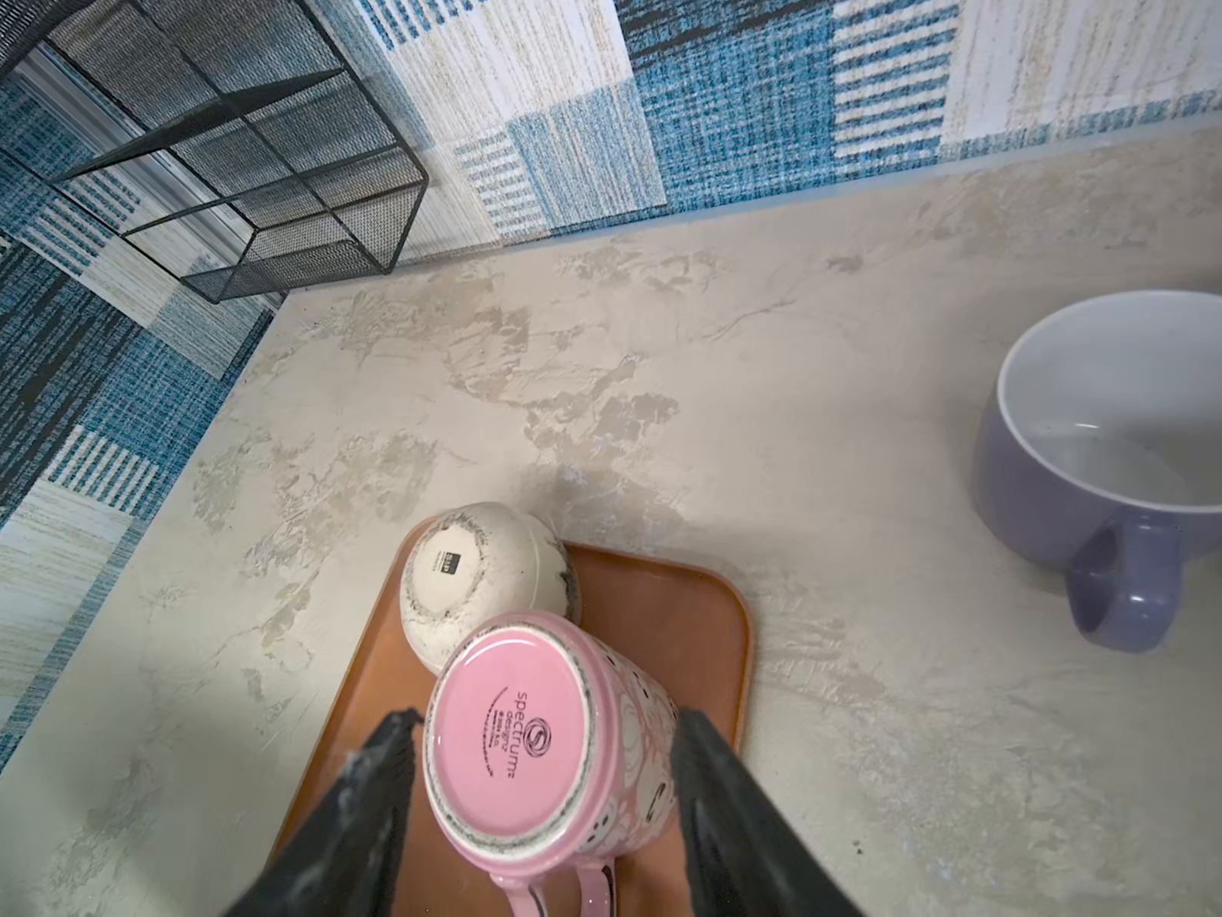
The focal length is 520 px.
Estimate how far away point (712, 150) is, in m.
0.442
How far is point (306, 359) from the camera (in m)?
0.655
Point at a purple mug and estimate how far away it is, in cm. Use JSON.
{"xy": [1127, 444], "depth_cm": 24.5}
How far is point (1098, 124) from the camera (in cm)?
34.2
